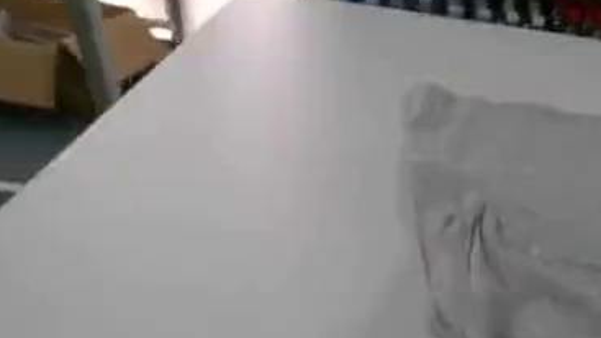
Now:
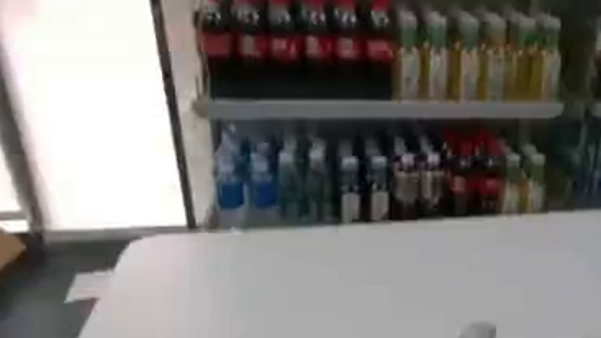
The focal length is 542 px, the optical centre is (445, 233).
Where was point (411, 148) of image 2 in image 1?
[519, 8]
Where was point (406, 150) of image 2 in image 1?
[514, 8]
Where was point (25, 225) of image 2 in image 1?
[169, 34]
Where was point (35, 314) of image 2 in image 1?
hidden
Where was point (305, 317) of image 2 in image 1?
[364, 61]
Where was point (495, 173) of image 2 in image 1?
hidden
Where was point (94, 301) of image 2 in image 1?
hidden
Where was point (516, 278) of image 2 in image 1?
[558, 76]
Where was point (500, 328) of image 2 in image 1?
[525, 102]
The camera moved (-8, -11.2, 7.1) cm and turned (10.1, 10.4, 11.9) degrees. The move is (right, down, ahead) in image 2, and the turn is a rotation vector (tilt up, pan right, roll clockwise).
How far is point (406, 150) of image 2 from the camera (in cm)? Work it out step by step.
Same point in image 1: (514, 8)
Lens distortion: small
With the camera's turn undone = (514, 8) rotated by (-10.1, -10.4, -11.9) degrees = (379, 114)
Disparity in y = 114 - 150 = -36 px
Pixels from centre = 114 - 233 = -119 px
Depth = (focal length * move down - pixels from centre * move ahead) / disparity = (542 * (-11.2) - (-119) * 7.1) / (-36) = (-6070.4 - (-844.9)) / (-36) = -5225.5 / (-36) = 145.2 cm
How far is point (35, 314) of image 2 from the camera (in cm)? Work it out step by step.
Same point in image 1: hidden, so can't triangulate
Depth: about 155.8 cm
